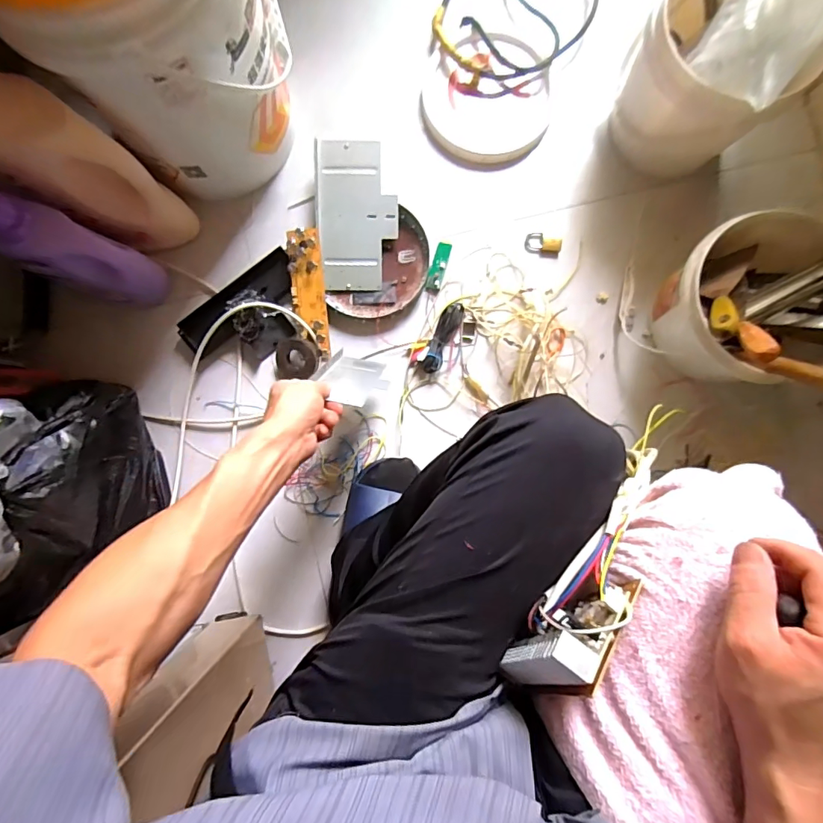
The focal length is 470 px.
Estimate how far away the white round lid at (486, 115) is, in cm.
78.1
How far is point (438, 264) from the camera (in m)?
0.777
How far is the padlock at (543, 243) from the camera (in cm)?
78.7
